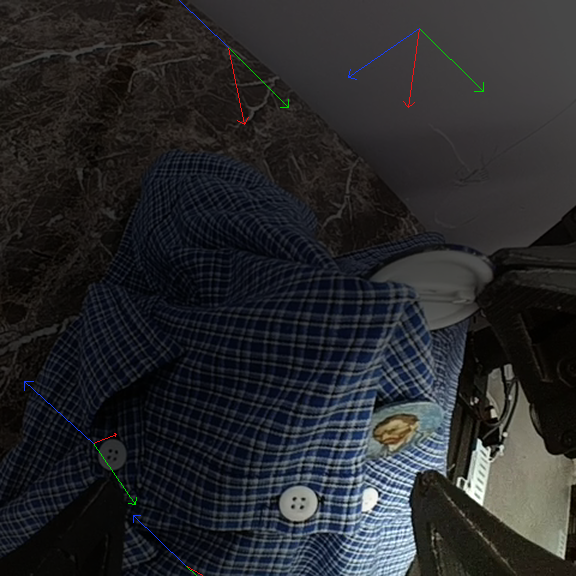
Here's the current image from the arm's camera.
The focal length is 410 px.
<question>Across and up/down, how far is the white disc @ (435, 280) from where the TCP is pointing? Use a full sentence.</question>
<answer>In the plane at right angles to the fingers, the tool must move to align with the white disc @ (435, 280) by 4.9 cm right and 4.5 cm up.</answer>
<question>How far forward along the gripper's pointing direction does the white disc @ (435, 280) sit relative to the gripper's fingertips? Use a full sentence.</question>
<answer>The approach-axis offset between the TCP and the white disc @ (435, 280) is 3.6 cm.</answer>
